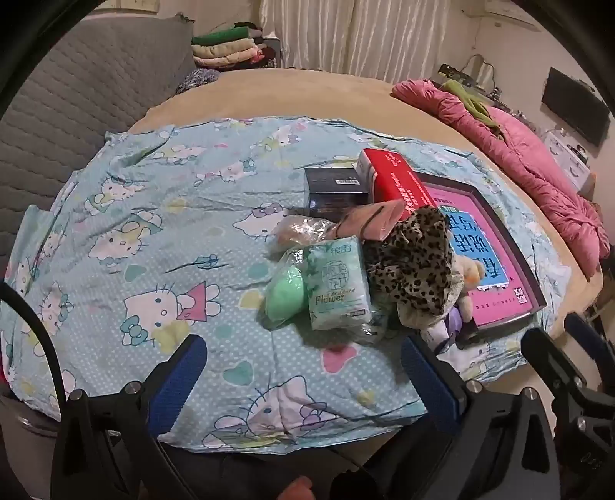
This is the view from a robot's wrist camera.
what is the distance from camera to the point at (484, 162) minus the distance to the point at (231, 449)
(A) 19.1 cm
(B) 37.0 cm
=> (B)
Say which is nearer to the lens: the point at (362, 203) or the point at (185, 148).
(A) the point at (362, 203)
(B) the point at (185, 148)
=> (A)
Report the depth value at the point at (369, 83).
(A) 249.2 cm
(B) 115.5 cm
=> (B)
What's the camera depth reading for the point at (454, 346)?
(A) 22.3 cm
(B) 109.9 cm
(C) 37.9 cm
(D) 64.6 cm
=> (A)
